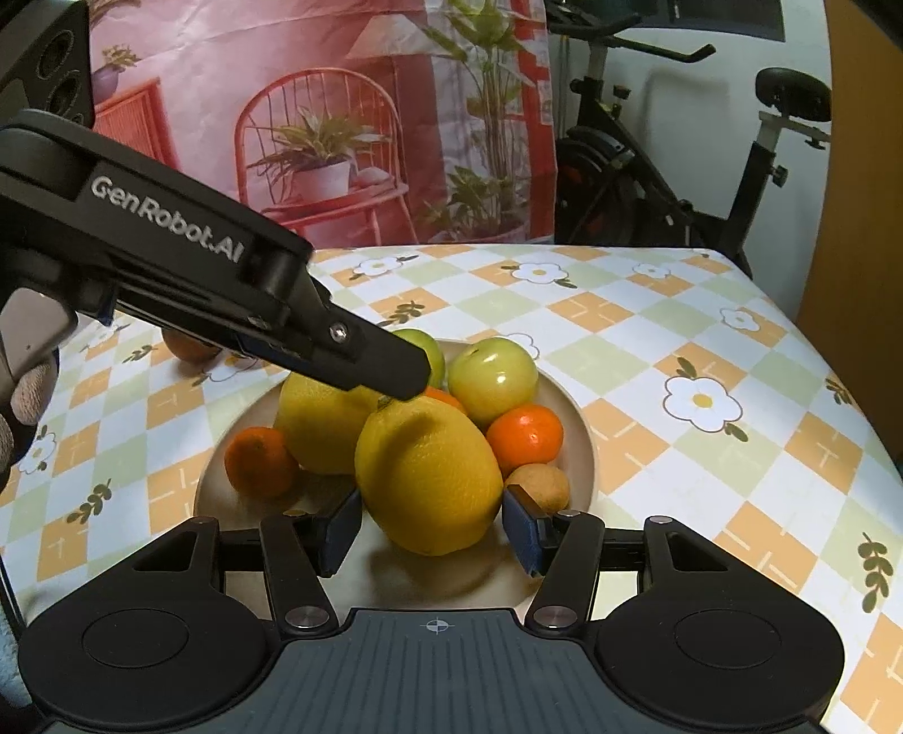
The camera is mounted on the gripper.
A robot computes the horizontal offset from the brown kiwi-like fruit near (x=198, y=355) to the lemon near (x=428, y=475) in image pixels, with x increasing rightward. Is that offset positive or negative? Positive.
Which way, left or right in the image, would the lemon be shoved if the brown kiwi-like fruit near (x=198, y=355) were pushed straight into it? Right.
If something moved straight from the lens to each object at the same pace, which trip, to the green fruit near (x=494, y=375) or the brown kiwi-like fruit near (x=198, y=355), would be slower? The brown kiwi-like fruit.
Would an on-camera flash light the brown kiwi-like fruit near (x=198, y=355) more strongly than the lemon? No.
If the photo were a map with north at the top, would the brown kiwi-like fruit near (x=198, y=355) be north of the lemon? Yes.
